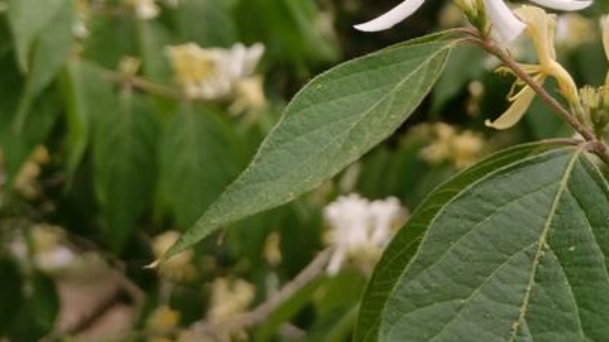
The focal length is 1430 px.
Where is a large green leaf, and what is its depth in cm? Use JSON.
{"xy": [330, 129], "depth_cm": 19.8}
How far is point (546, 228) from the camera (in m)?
0.190
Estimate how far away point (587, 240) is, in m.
0.188
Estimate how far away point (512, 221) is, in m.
0.190
